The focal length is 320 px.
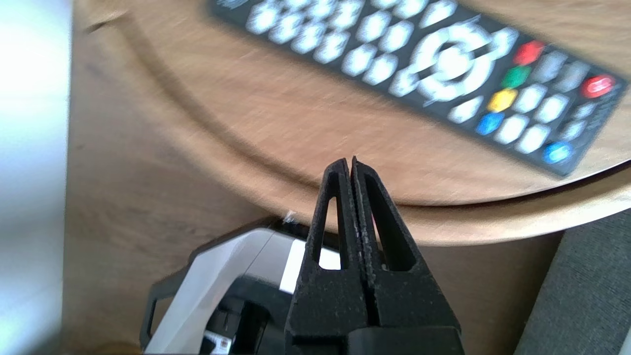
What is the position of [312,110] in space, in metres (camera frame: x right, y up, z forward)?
(-0.003, 0.036, 0.164)

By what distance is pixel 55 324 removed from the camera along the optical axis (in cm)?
93.6

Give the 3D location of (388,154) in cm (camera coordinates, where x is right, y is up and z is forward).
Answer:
(3.7, 1.3, 16.4)

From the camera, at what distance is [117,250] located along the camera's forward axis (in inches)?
34.36

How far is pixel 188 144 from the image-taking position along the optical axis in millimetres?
173

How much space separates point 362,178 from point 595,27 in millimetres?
132

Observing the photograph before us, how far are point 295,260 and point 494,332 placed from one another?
596mm

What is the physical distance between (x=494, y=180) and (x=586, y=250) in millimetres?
539

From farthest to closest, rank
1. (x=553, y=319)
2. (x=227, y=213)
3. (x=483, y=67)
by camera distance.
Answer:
(x=227, y=213) > (x=553, y=319) > (x=483, y=67)

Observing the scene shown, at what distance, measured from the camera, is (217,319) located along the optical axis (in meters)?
0.625

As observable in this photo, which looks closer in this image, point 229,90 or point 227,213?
point 229,90

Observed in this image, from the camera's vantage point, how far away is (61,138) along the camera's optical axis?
2.587ft

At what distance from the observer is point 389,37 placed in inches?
5.58

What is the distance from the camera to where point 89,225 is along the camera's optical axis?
87.0 cm

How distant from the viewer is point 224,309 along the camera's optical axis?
620 millimetres

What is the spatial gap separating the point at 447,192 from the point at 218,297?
53.5cm

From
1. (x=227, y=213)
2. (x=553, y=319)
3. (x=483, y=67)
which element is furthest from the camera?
(x=227, y=213)

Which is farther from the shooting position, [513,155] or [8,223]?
[8,223]

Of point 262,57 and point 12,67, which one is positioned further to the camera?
point 12,67

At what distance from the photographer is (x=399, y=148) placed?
0.163m

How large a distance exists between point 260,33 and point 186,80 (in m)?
0.049

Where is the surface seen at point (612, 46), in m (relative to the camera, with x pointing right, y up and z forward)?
(0.132, 0.060, 0.140)

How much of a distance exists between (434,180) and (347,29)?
0.086m
